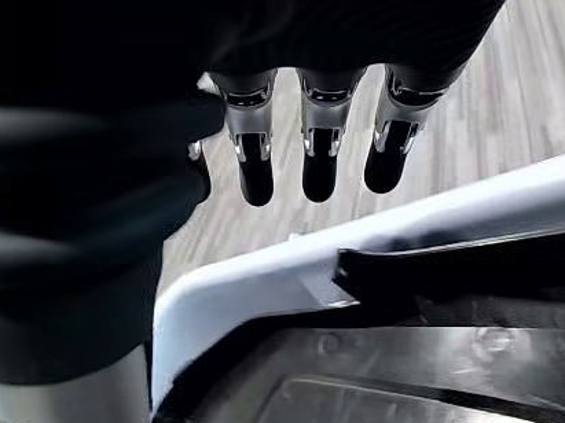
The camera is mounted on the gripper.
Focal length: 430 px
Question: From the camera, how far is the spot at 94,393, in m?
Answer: Approximately 0.064 m.

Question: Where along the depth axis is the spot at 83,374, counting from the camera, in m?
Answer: Approximately 0.062 m.

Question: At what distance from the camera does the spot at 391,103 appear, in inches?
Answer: Approximately 5.5 in.

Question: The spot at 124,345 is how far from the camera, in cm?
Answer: Approximately 6.4 cm.

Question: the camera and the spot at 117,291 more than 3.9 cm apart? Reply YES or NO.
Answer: YES.

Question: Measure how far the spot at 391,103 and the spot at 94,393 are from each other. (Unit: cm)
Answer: Approximately 11.5 cm.

